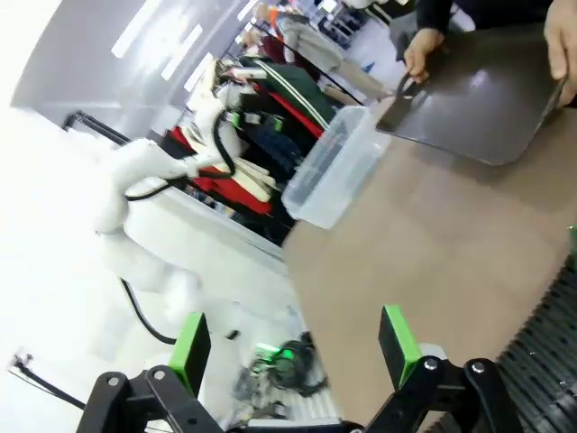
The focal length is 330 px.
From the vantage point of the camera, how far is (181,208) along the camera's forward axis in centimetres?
205.9

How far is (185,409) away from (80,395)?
2.105m

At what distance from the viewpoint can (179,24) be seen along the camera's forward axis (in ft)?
12.473

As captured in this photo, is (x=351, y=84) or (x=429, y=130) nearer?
(x=429, y=130)

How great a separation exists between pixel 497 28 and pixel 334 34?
704.4 cm

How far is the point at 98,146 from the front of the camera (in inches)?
77.12

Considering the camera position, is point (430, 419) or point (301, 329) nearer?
point (430, 419)

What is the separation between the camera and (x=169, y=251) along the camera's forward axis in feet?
6.277

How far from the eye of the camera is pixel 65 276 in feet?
5.228

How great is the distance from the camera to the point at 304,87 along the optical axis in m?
1.776

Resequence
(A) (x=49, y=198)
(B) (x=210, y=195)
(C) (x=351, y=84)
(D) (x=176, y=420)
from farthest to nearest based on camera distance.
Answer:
(C) (x=351, y=84)
(B) (x=210, y=195)
(A) (x=49, y=198)
(D) (x=176, y=420)

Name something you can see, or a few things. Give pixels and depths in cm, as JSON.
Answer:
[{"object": "box", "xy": [339, 167], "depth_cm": 74.3}]

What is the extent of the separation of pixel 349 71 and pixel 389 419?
342.2cm

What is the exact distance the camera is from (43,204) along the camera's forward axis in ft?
5.147

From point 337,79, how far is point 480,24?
3048 millimetres

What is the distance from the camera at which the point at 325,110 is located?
5.974ft

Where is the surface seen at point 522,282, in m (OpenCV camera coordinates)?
(0.276, 0.069, 0.313)

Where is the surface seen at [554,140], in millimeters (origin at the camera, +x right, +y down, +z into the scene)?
(380, -120, 343)
